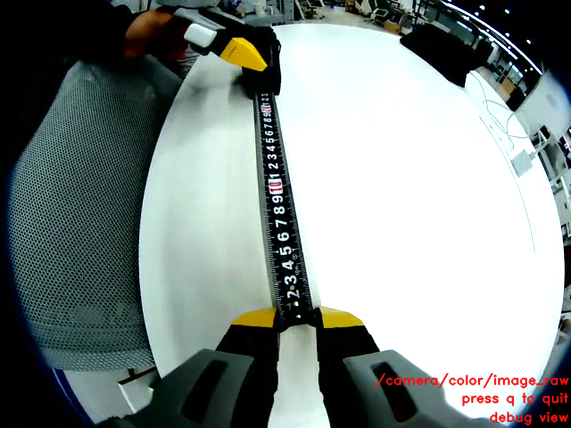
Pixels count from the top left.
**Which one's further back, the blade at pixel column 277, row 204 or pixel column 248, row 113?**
pixel column 248, row 113

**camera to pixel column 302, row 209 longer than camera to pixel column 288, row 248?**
yes

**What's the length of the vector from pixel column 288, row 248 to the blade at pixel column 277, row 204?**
about 3.3 cm

